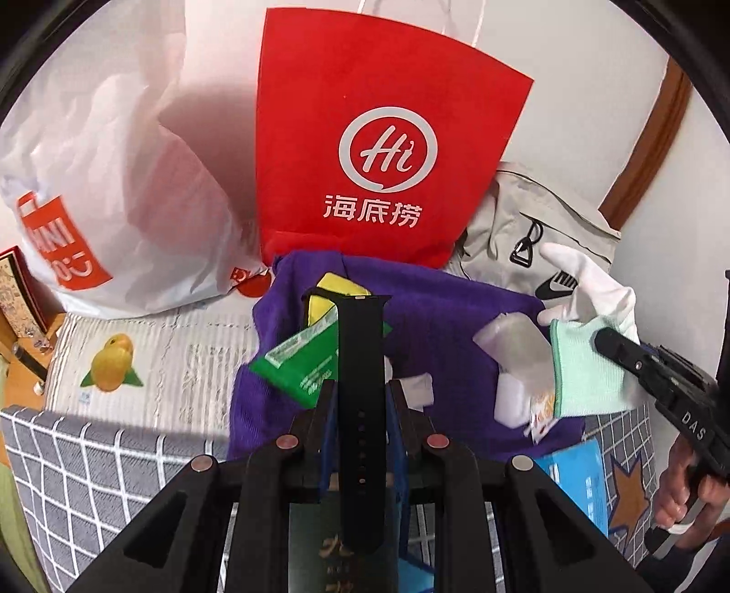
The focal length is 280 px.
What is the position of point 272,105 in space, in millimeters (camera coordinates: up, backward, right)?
(163, -162, -68)

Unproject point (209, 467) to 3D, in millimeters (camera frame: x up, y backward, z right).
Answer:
(-43, -63, -43)

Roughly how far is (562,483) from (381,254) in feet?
1.00

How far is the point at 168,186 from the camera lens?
0.15m

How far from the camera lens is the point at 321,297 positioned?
255 mm

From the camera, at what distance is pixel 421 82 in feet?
0.51

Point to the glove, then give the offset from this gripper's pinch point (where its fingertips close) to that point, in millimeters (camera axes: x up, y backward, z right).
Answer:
(589,288), offset (56, -23, 167)

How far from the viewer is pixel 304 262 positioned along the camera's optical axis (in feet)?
0.90

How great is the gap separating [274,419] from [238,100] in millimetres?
323

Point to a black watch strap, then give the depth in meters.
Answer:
[361,356], 0.126 meters

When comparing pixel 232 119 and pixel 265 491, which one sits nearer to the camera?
pixel 265 491

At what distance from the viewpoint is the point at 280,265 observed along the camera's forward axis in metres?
0.27

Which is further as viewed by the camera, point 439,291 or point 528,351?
point 439,291

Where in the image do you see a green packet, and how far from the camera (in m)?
(301, 365), 0.191 m

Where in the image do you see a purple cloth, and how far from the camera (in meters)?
[438, 310], 0.319 meters

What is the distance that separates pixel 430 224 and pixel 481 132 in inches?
4.45

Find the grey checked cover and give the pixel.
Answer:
(91, 479)

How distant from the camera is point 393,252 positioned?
306 millimetres

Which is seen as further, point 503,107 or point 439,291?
point 439,291

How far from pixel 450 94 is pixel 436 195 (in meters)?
0.10

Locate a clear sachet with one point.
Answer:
(516, 338)

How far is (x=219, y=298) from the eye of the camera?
0.888 ft

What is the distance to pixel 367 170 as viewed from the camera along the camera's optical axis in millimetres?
221
